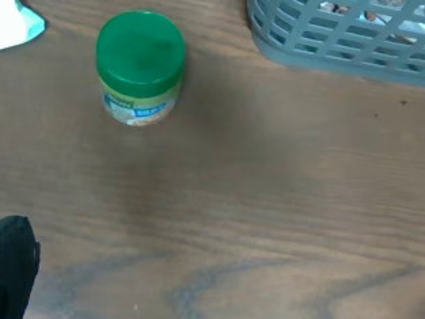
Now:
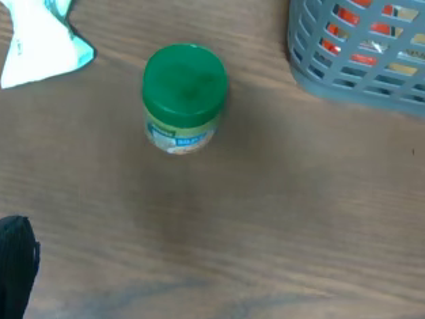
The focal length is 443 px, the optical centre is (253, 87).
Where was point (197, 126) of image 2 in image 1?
[156, 96]
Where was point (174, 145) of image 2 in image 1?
[133, 117]
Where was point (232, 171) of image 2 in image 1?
[195, 141]
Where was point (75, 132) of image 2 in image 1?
[28, 107]
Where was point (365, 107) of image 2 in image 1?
[328, 73]
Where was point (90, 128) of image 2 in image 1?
[44, 102]
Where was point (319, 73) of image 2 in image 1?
[280, 39]
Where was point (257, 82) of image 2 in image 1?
[218, 50]
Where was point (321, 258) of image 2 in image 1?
[286, 223]
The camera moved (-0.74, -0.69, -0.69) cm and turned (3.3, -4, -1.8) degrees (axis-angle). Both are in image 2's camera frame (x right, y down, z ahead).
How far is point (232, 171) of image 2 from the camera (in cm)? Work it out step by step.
In image 1: (195, 141)
Lens distortion: small
With the camera's turn undone = (195, 141) rotated by (-3.3, 4, 1.8) degrees = (224, 165)
Disparity in x = 224 - 232 = -8 px, too small to triangulate
Depth by eye ≈ 39.8 cm
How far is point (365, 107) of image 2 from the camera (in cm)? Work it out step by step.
In image 1: (328, 73)
Lens distortion: small
With the camera's turn undone = (328, 73) rotated by (-3.3, 4, 1.8) degrees = (360, 101)
Disparity in y = 101 - 107 = -6 px, too small to triangulate
Depth by eye ≈ 46.2 cm
